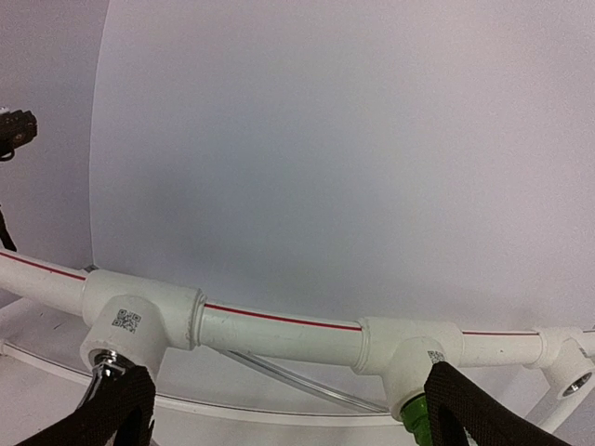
Query: What's the along-axis gap between the gripper tips and the white tee fitting at x=126, y=329?
Result: about 2.7 cm
Query: In this wrist-cam shot, is the white tee fitting at x=126, y=329 on the left or the right side of the fingers?
Result: left
